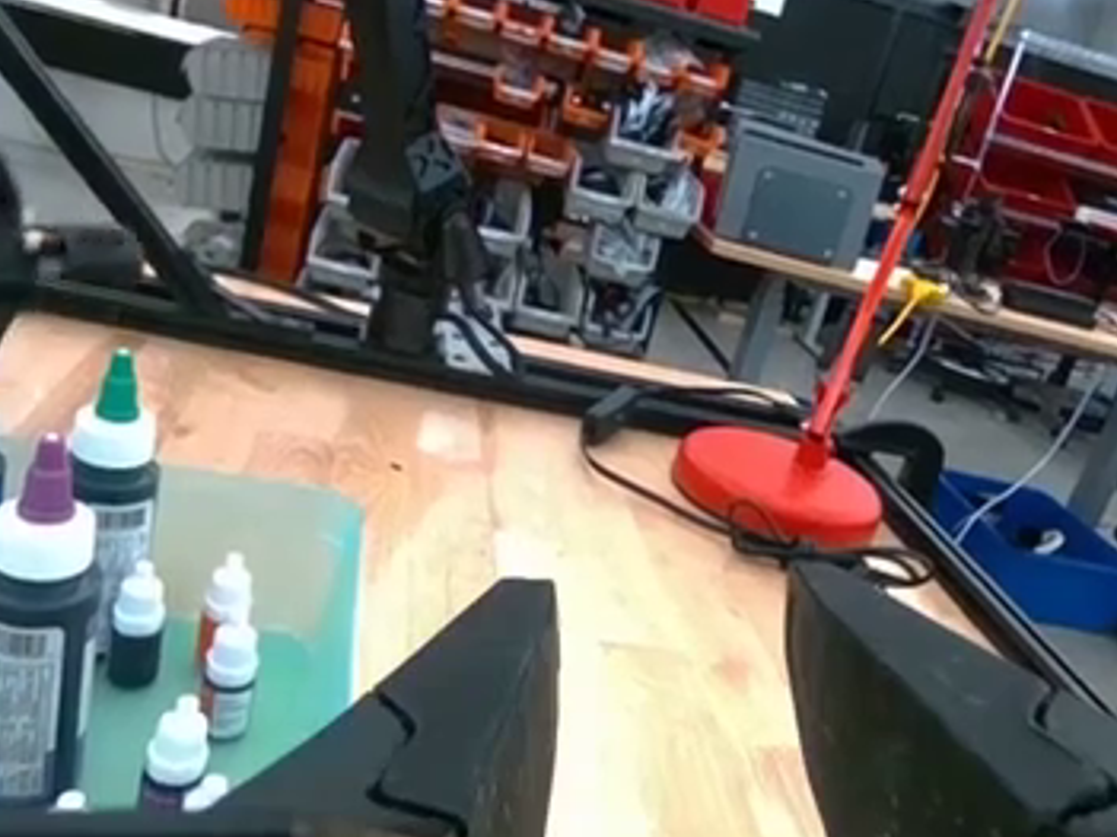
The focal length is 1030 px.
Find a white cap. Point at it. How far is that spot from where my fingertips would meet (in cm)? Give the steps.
Where the fingertips would meet: pixel (674, 600), depth ≈ 10.9 cm
White cap: pixel (176, 752), depth ≈ 31.2 cm
Ahead = object depth − fingertip depth = 31.2 − 10.9 = 20.3 cm
Right of the fingertips ≈ -13.2 cm
Down from the fingertips ≈ 8.1 cm
Straight-line distance = √(ahead² + right² + down²) = √(20.3² + (-13.2)² + 8.1²) = 25.5 cm
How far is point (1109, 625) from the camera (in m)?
2.574
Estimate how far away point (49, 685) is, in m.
0.305
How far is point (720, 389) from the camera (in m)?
0.853
